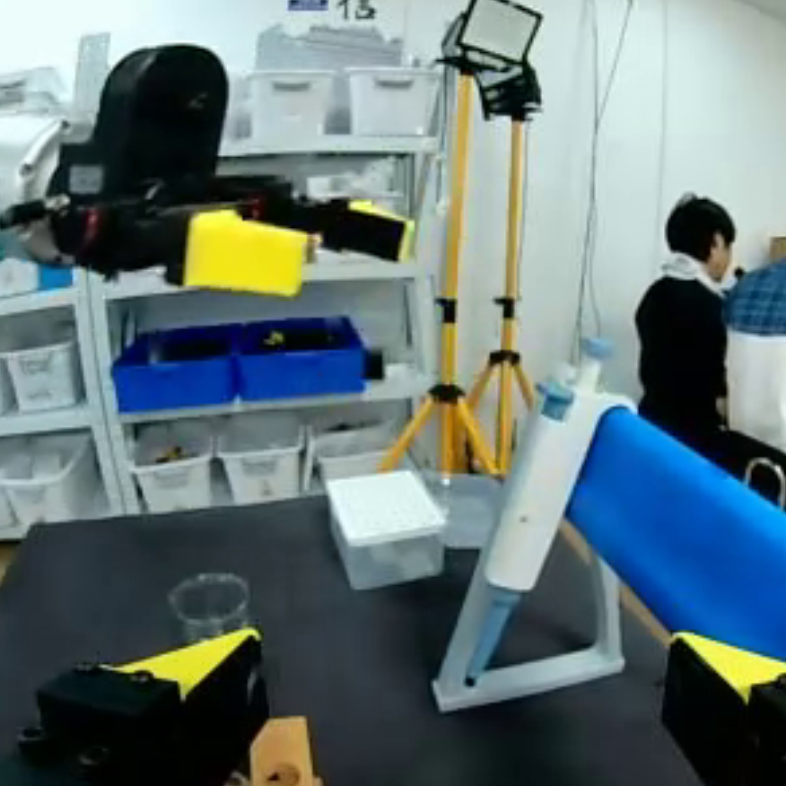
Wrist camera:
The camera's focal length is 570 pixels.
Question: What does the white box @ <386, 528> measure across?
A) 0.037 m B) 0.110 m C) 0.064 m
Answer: B) 0.110 m

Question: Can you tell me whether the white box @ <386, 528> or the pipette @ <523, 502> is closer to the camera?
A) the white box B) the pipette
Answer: B) the pipette

